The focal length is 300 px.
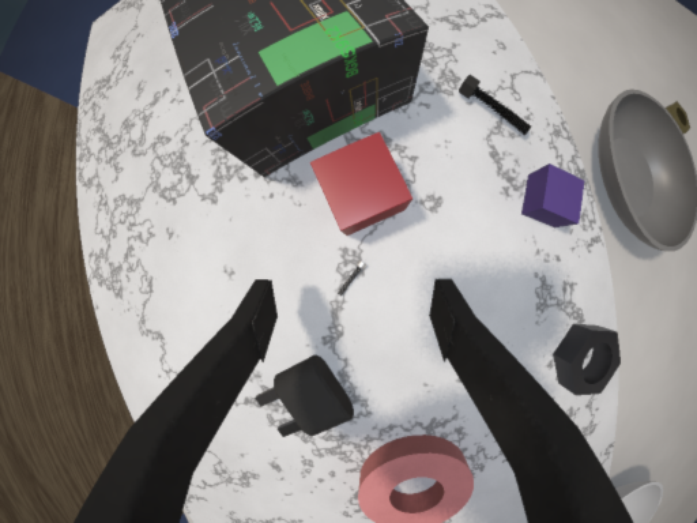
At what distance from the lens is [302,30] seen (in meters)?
0.090

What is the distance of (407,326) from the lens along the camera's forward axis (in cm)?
15.4

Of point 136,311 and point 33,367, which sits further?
point 33,367

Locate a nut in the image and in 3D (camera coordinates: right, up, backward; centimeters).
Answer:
(598,361), at (15.4, -6.2, -13.6)

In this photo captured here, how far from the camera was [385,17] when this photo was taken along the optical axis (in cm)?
8.7

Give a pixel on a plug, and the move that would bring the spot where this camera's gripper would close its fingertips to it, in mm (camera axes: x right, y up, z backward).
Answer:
(309, 398), offset (-21, -51, -12)

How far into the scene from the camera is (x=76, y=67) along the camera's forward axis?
3.753 ft

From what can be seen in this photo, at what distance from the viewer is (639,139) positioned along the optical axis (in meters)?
0.131

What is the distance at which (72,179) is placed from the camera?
1.255ft

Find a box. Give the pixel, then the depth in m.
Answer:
(293, 70), 0.090 m

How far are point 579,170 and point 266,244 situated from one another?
7.56 inches

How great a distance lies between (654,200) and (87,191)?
1.371 feet

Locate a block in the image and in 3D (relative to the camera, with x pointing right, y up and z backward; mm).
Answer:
(361, 184), at (5, 32, -122)

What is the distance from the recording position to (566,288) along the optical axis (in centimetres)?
14.6

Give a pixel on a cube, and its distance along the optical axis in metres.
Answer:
[553, 196], 0.123 metres

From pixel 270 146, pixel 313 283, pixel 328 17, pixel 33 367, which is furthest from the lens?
pixel 33 367

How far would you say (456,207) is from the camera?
0.151m

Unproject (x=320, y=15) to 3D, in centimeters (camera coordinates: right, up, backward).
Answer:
(-1.1, 9.3, -8.9)

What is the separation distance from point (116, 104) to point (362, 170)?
0.697ft

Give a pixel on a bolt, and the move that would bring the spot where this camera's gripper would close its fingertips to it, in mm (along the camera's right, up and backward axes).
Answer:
(351, 277), offset (0, 8, -27)

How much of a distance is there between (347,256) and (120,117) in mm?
203

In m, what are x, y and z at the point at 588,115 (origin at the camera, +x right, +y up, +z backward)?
(0.161, 0.098, -0.142)

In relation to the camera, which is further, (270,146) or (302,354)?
(302,354)
